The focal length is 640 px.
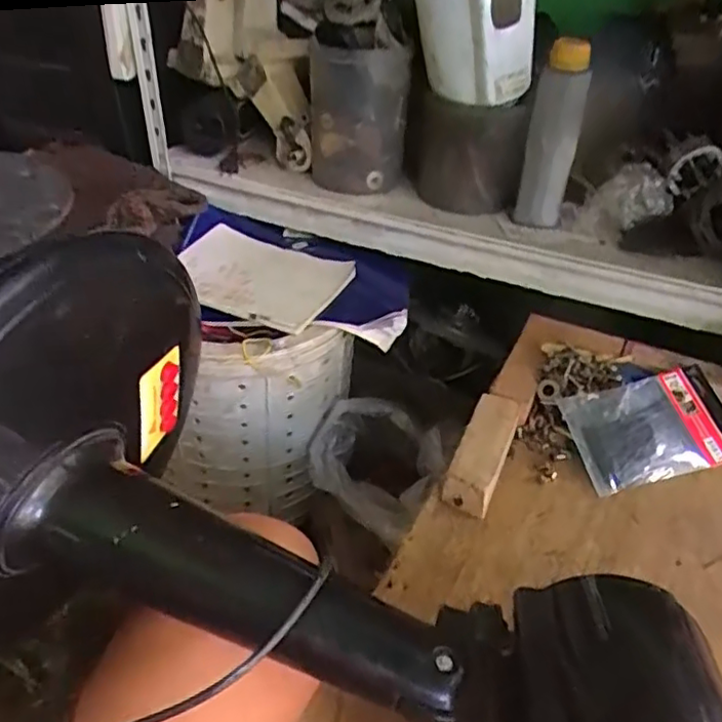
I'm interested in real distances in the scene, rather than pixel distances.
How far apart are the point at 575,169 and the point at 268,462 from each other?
0.532 m

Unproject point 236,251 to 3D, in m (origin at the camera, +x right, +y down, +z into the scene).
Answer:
(-0.158, -0.138, 0.814)

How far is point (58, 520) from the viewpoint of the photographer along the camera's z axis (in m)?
0.394

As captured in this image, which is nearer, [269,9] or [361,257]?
[361,257]

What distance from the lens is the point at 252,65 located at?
2.870 ft

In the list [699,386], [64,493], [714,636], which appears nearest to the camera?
[64,493]

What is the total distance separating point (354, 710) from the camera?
422 mm

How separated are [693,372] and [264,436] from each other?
1.552ft

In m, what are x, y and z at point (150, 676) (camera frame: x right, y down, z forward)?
(-0.124, 0.185, 0.377)

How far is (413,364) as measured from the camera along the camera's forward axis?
893 mm

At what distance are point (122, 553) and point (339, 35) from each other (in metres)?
0.666

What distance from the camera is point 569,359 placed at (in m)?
0.647

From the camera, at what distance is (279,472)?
820 millimetres

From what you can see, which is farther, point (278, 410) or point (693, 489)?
point (278, 410)

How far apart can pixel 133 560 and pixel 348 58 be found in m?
0.606

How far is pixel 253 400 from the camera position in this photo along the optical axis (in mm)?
720

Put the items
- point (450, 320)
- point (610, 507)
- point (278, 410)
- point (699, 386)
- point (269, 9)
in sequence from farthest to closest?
point (269, 9) → point (450, 320) → point (278, 410) → point (699, 386) → point (610, 507)

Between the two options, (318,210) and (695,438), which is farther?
(318,210)

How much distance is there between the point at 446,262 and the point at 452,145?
141 millimetres

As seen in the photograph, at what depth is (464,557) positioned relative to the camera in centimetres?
52.1

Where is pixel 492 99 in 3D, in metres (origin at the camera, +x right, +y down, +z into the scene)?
(0.150, -0.298, 0.732)

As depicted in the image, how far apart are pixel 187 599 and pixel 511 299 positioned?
578 millimetres

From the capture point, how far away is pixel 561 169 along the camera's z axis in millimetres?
764
